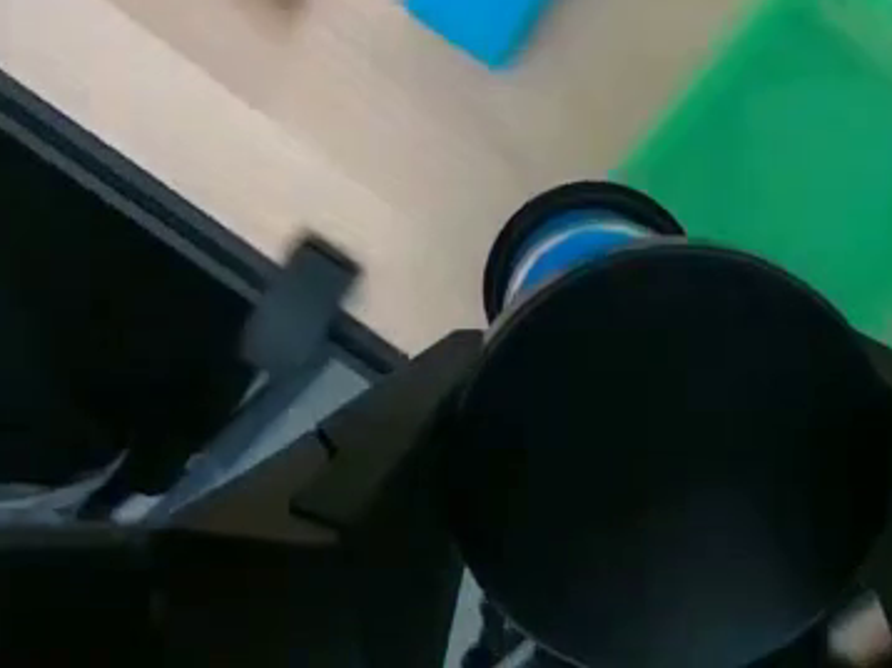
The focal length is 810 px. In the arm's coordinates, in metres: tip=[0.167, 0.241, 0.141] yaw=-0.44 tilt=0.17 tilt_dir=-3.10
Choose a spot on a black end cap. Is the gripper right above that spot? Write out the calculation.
Black end cap: at (659, 424)
Spot straight below the gripper: (648, 359)
Gap right in the picture ~ 0.002 m
Gap up in the picture ~ 0.009 m, after correcting for the viewing angle (in raw pixels, the point is below the landing spot)
Picture right, in the arm's axes = (cos(yaw), sin(yaw)) = (cos(-0.44), sin(-0.44)) = (0.905, -0.426)
Picture up, in the arm's axes = (-sin(yaw), cos(yaw)) = (0.426, 0.905)
Move = gap right * picture right + gap up * picture up = 0.002 * (0.905, -0.426) + 0.009 * (0.426, 0.905) = (0.006, 0.007) m
Target = tip + move = (0.167, 0.241) + (0.006, 0.007) = (0.173, 0.248) m
Distance to move = sqrt(0.006**2 + 0.007**2) = 0.009 m
Lined up (within 0.02 m)? 0.009 < 0.02, so yes
